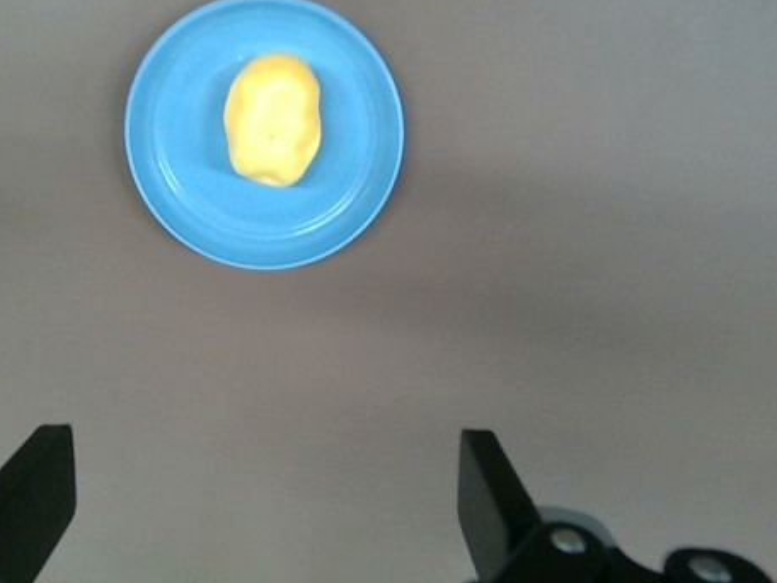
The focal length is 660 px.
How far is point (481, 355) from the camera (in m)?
0.548
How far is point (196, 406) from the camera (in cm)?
54.8
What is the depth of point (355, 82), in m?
0.480
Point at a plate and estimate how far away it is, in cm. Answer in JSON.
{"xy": [176, 164], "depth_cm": 48.9}
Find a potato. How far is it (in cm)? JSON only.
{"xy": [273, 120], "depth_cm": 43.8}
